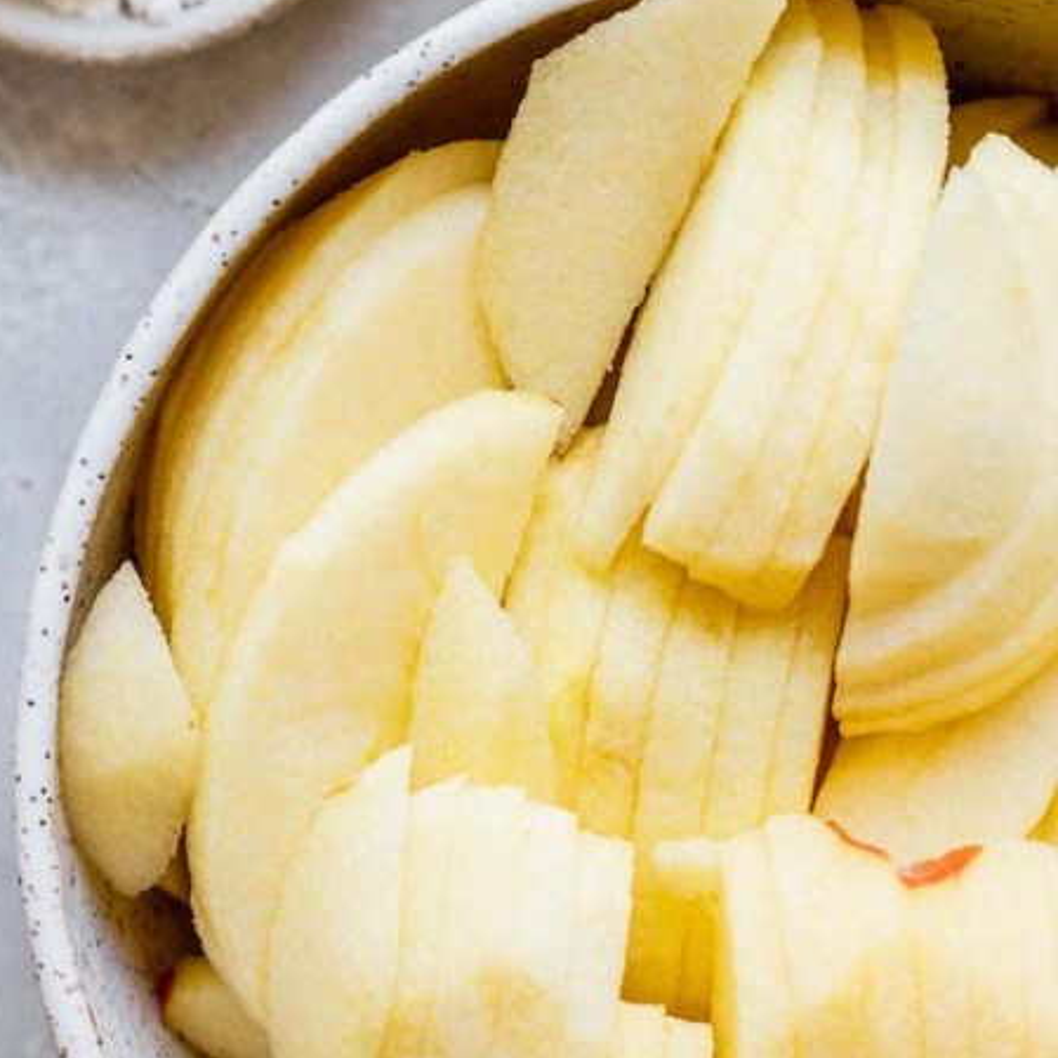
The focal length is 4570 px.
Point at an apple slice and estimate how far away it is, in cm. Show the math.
Pixel: (345, 653)
Endpoints: (201, 936), (488, 394)
Apparent size = √((488 - 201)² + (936 - 394)²) = 613 px
Physical size ≈ 7.2 cm
Depth = focal length × physical size / apparent size = 4570 × 7.2 / 613 = 53.7 cm
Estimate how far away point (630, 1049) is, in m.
0.522
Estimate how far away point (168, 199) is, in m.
0.606
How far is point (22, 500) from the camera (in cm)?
60.7
